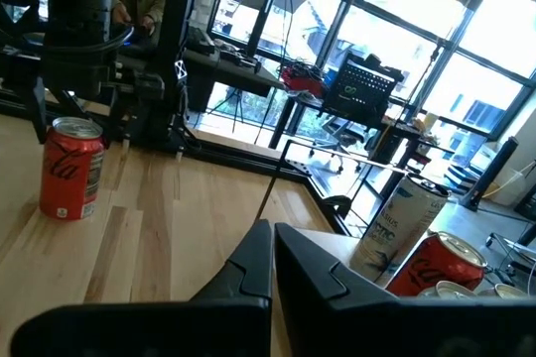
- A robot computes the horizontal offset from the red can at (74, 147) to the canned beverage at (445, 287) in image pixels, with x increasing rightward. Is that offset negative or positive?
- positive
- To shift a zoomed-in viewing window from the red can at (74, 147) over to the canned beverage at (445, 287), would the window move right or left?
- right
